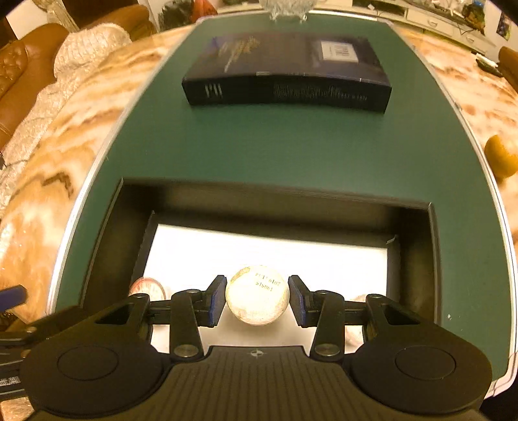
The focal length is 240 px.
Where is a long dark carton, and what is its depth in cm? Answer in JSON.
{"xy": [287, 69], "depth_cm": 25.1}
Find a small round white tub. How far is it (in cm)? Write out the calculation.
Location: (257, 295)
Edge pixels: (255, 265), (260, 325)
Span in pixels = √((260 − 255)² + (325 − 265)²) = 60 px
Physical span ≈ 3.5 cm
Depth = focal length × physical span ÷ span in pixels = 240 × 3.5 ÷ 60 = 14.0 cm
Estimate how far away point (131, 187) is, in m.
0.197
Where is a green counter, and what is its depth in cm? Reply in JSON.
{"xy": [291, 145], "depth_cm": 25.8}
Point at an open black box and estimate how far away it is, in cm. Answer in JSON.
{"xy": [417, 245], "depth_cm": 15.8}
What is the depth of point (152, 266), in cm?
21.5
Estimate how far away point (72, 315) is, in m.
0.138
